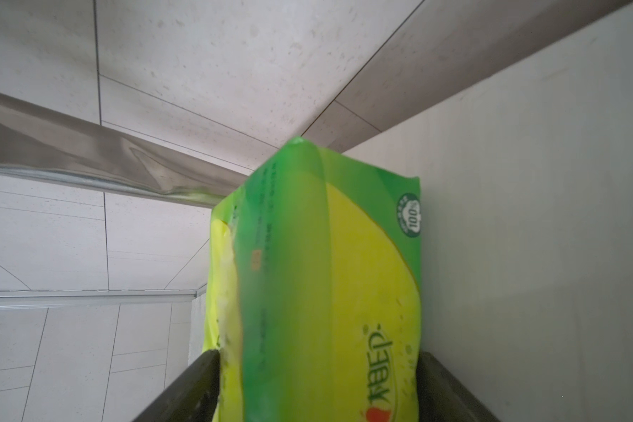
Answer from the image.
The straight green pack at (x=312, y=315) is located 0.04 m from the end effector's fingertips.
